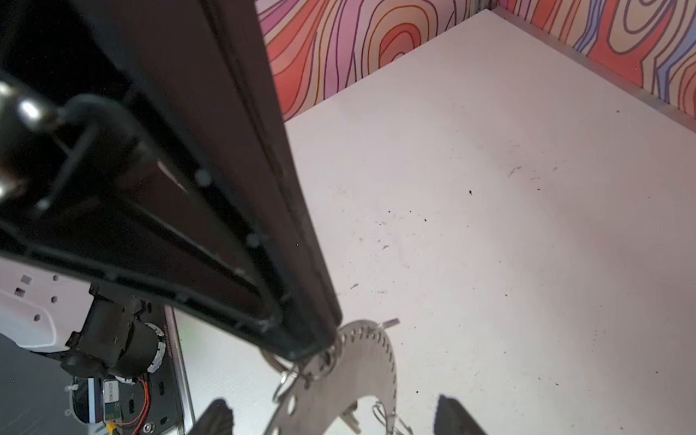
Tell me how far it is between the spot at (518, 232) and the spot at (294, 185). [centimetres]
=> 44.9 cm
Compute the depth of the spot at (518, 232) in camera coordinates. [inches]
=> 18.4 in
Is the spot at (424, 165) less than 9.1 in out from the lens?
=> No
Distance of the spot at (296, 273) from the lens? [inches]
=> 2.9 in
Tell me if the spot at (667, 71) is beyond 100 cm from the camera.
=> No
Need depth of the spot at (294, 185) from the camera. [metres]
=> 0.077 m
